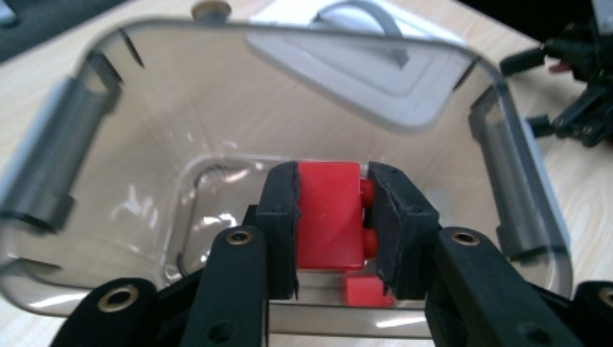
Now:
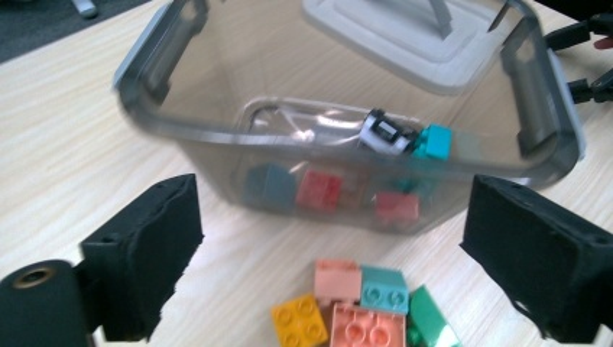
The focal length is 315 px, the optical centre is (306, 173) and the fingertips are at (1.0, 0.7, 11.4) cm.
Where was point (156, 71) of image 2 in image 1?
[51, 188]
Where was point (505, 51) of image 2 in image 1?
[473, 116]
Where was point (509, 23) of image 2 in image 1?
[477, 87]
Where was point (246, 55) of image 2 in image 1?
[177, 106]
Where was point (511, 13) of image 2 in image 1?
[477, 75]
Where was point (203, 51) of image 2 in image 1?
[120, 118]
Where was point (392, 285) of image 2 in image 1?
out of view
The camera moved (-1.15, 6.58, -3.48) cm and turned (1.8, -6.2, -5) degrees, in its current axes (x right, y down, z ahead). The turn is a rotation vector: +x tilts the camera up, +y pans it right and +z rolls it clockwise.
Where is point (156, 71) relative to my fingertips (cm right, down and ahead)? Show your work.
Same point in image 1: (51, 188)
Lens distortion: small
Corrected for the turn = (51, 188) rotated by (-1.8, 6.2, 5) degrees = (102, 177)
Shift in y = 177 − 71 = 106 px
Pixels from centre = 177 − 173 = 4 px
Depth = (focal length × move down − pixels from centre × move ahead) ÷ shift = (315 × 6.58 − 4 × (-3.48)) ÷ 106 = (2072.7 − (-13.92)) ÷ 106 = 2086.62 ÷ 106 = 19.7 cm
Right of the camera = (x − centre x) × depth ÷ focal length = (156 − 306) × 19.7 ÷ 315 = -9.4 cm
Down from the camera = (y − centre y) × depth ÷ focal length = (71 − 173) × 19.7 ÷ 315 = -6.4 cm
From the fingertips = (right, down, depth) − fingertips = (-9.4, -6.4, 19.7) − (1.0, 0.7, 11.4) = (-10.4, -7.1, 8.3) cm
Between the fingers? no
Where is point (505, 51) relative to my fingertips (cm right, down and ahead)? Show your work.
Same point in image 1: (473, 116)
Lens distortion: small
Corrected for the turn = (473, 116) rotated by (-1.8, 6.2, 5) degrees = (523, 140)
Shift in y = 140 − 51 = 89 px
Pixels from centre = 140 − 173 = -33 px
Depth = (focal length × move down − pixels from centre × move ahead) ÷ shift = (315 × 6.58 − (-33) × (-3.48)) ÷ 89 = (2072.7 − 114.84) ÷ 89 = 1957.86 ÷ 89 = 22.0 cm
Right of the camera ≈ 14.1 cm
Down from the camera ≈ -8.7 cm
From the fingertips = (right, down, depth) − fingertips = (14.1, -8.7, 22.0) − (1.0, 0.7, 11.4) = (13.1, -9.4, 10.6) cm
Between the fingers? no
